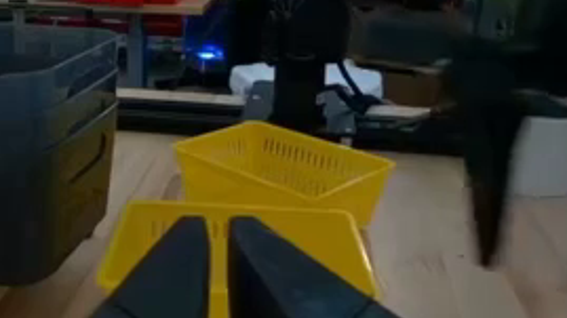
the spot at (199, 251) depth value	9.1 cm
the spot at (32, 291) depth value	44.9 cm
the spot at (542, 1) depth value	30.1 cm
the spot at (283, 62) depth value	76.9 cm
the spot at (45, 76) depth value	35.8 cm
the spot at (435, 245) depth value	58.0 cm
